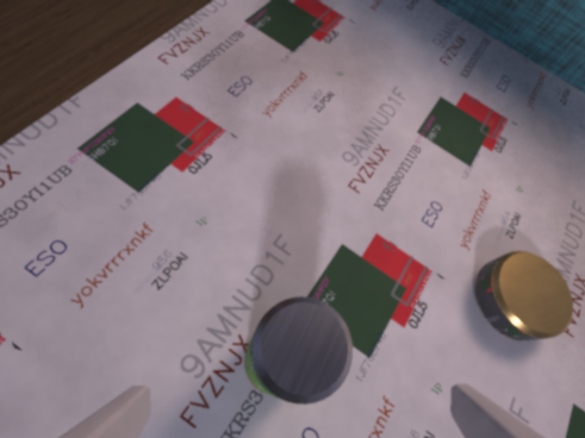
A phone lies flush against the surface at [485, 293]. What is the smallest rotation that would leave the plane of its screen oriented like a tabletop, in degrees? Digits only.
90
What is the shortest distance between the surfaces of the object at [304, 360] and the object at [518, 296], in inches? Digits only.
7
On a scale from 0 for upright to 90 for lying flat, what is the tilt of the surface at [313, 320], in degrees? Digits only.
90
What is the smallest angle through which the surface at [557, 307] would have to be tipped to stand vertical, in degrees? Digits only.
90
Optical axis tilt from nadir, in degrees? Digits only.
26
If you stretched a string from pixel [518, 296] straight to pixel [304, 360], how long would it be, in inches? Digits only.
10
